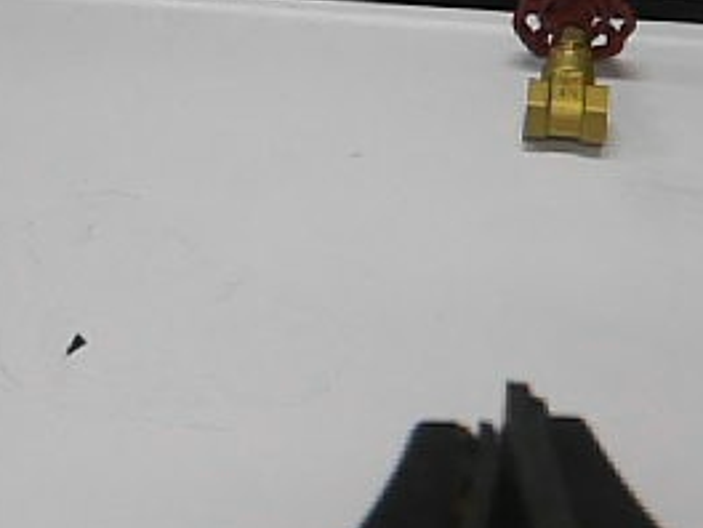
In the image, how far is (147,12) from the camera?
61.0 centimetres

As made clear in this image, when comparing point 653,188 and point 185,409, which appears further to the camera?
point 653,188

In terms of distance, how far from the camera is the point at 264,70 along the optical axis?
57.5cm

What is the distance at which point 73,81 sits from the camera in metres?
0.569

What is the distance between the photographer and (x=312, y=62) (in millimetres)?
579

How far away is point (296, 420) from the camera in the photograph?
1.400 ft

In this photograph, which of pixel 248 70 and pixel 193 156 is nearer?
pixel 193 156

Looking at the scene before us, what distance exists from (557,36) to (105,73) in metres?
0.195

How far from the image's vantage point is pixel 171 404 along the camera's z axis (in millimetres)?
434

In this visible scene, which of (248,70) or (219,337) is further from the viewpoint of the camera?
(248,70)

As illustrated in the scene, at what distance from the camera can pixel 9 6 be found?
0.614m

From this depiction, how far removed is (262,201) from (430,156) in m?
0.071

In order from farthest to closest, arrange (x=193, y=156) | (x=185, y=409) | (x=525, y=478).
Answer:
(x=193, y=156)
(x=185, y=409)
(x=525, y=478)

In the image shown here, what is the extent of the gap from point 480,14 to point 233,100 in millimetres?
129

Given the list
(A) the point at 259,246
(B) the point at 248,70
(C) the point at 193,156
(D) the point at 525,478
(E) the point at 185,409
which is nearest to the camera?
(D) the point at 525,478

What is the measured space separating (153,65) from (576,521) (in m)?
0.503

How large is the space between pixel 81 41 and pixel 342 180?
0.495ft

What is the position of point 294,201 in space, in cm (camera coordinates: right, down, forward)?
(-2.2, -2.4, 51.0)

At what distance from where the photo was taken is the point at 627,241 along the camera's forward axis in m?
0.488

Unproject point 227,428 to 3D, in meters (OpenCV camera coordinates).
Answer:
(-0.039, 0.052, 0.426)

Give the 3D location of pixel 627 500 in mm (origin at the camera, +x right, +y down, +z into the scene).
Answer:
(22, 19, 102)

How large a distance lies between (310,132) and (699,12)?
20.0cm

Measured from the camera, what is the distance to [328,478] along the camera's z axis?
40.9cm
